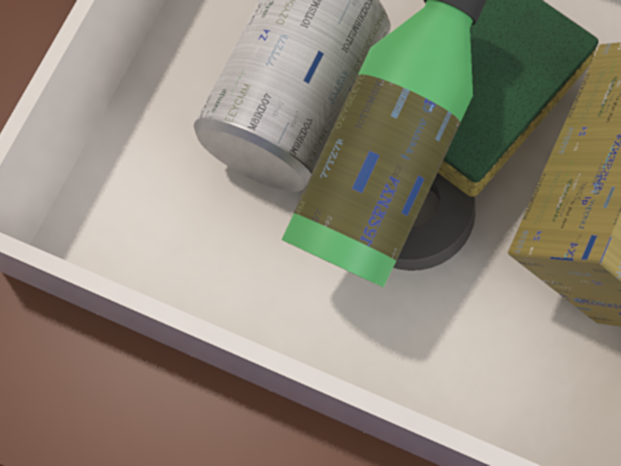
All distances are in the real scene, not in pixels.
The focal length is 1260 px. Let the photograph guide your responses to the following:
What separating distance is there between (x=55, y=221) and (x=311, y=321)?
16.7 centimetres

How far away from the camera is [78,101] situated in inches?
28.69

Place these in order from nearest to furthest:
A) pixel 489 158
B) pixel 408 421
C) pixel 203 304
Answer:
1. pixel 408 421
2. pixel 489 158
3. pixel 203 304

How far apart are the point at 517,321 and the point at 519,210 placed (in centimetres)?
6.4

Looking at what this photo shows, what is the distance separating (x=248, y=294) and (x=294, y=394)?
0.241 ft

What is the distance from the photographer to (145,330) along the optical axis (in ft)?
2.27

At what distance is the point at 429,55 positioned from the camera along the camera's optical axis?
2.037 feet

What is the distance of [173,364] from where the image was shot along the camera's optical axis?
0.70m

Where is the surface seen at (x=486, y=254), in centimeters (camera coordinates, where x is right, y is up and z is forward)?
(9.7, -1.2, 69.2)

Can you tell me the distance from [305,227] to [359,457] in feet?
0.44

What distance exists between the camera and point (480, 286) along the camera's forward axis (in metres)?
0.69

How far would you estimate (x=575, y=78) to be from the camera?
0.70m

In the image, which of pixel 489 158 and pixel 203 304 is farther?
pixel 203 304

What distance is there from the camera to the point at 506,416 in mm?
660

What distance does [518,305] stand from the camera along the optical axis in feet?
2.23

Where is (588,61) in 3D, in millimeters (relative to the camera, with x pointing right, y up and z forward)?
(155, 96, 697)

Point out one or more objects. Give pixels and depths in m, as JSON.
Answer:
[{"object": "can", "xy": [287, 86], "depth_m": 0.666}, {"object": "bottle", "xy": [388, 143], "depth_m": 0.618}]
